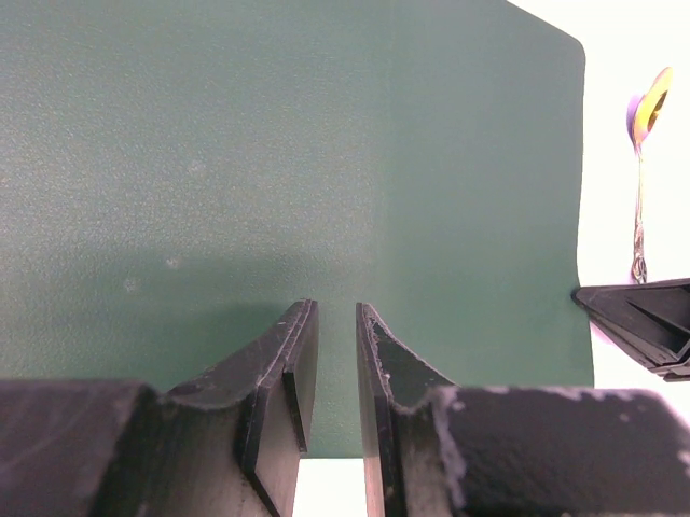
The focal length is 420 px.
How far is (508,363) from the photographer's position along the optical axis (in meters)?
0.298

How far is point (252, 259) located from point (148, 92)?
0.287ft

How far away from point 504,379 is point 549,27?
0.268m

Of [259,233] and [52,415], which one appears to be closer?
[52,415]

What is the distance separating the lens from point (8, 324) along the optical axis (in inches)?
6.36

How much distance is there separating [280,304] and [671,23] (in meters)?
0.511

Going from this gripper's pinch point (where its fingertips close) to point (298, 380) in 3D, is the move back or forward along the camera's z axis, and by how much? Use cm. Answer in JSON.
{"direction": "back", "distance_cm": 5.1}

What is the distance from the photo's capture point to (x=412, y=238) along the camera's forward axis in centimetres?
25.2

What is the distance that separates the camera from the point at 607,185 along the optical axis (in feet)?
1.215

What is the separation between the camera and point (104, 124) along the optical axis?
17.6cm

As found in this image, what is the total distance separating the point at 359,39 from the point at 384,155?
0.214ft

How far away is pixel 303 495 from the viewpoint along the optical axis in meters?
0.220

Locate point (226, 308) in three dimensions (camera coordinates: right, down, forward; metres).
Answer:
(-0.059, 0.022, 0.201)

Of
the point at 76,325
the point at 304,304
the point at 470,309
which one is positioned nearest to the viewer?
the point at 304,304

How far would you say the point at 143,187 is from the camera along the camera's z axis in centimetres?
18.3

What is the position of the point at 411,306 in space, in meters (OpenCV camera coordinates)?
(0.036, 0.026, 0.252)

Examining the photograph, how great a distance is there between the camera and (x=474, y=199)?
27.7 centimetres

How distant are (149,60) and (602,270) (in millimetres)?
372

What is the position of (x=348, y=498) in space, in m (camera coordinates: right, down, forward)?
(-0.001, 0.134, 0.237)

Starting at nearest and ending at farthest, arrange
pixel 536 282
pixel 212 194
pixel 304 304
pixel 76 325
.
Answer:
1. pixel 304 304
2. pixel 76 325
3. pixel 212 194
4. pixel 536 282

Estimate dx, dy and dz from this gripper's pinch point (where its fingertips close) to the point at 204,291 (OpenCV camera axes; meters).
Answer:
(-0.064, -0.003, 0.046)

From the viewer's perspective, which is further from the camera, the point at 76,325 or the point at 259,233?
the point at 259,233

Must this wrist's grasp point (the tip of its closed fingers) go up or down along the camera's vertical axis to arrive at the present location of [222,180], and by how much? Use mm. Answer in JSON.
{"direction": "up", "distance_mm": 55}

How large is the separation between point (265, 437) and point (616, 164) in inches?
16.47

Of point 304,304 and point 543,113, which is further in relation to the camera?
point 543,113

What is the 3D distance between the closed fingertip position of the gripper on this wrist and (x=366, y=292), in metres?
0.088

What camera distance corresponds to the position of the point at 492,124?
0.285 metres
